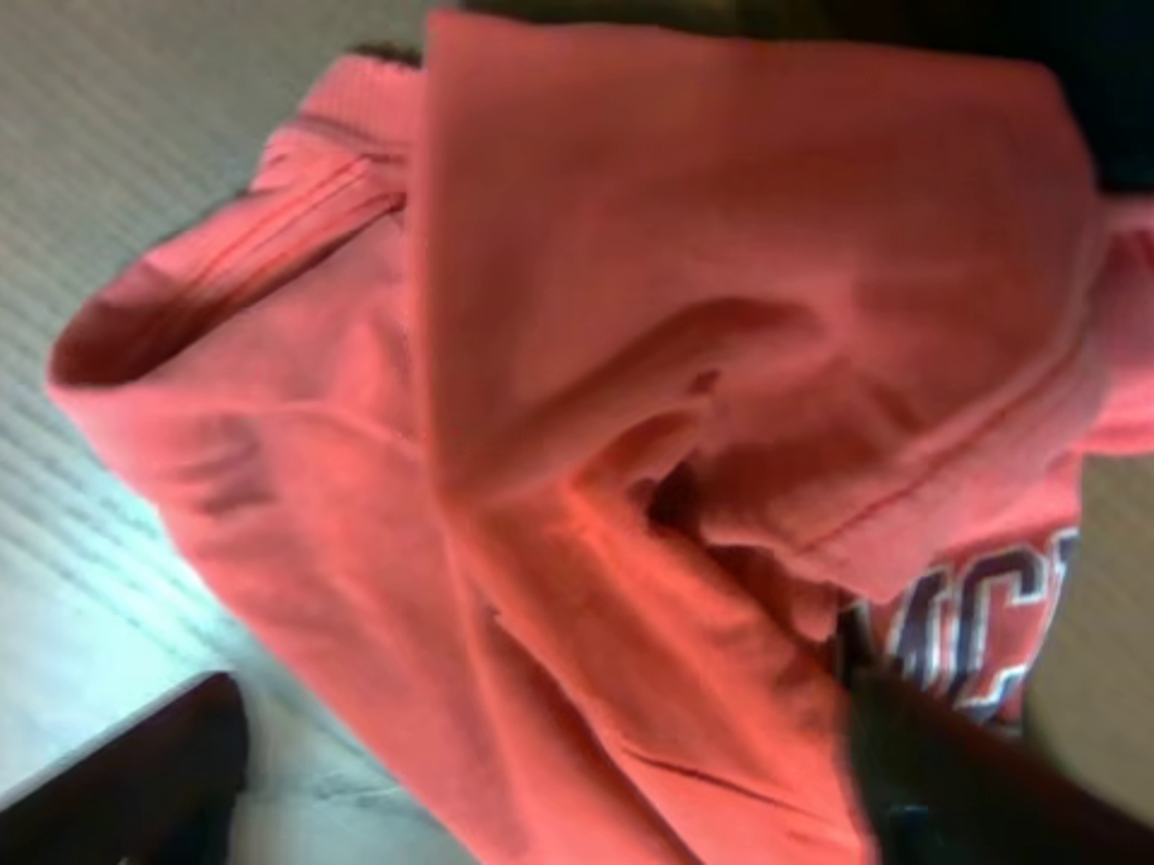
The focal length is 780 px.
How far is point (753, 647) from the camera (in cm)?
15.9
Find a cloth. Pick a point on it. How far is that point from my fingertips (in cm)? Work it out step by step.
Where the fingertips would meet: at (540, 710), depth ~ 9.5 cm
Cloth: at (647, 347), depth ~ 14.3 cm
Ahead = object depth - fingertip depth = 14.3 - 9.5 = 4.8 cm
Right of the fingertips ~ 1.9 cm
Down from the fingertips ~ -5.0 cm
Total distance = sqrt(ahead**2 + right**2 + down**2) = sqrt(4.8**2 + 1.9**2 + (-5.0)**2) = 7.2 cm
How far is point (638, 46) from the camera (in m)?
0.138
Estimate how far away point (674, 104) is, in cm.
13.7
